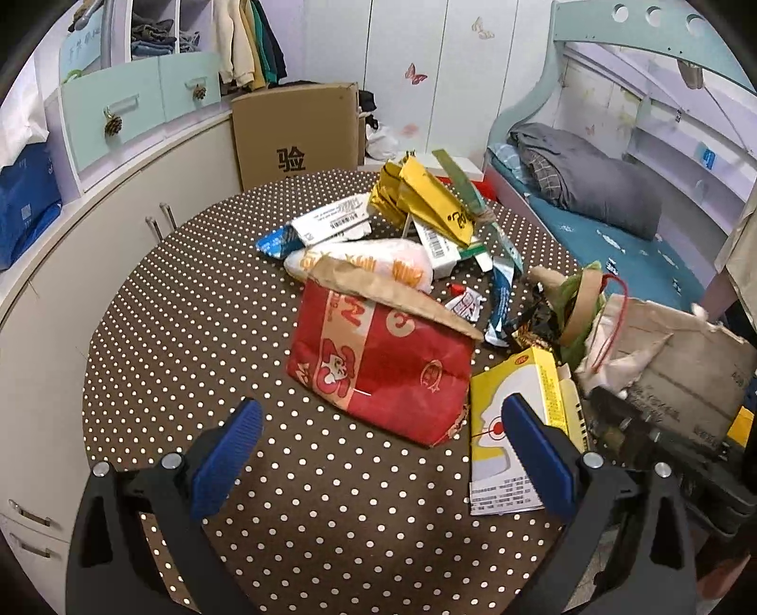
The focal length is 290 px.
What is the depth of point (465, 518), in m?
0.13
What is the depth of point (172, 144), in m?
0.53
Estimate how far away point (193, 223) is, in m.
0.33
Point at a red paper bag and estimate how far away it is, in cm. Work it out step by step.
Position in the image: (379, 364)
Edges: (299, 316), (467, 388)
Apparent span = √((467 - 299)² + (388 - 316)²) = 183 px
Real span ≈ 11.2 cm
Depth = focal length · real span / apparent span = 290 · 11.2 / 183 = 17.7 cm
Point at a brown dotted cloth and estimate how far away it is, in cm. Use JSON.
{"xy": [189, 331], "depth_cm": 21.0}
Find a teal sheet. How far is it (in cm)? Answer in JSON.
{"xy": [615, 246], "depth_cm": 95.9}
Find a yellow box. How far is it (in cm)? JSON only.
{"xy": [530, 382], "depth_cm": 14.8}
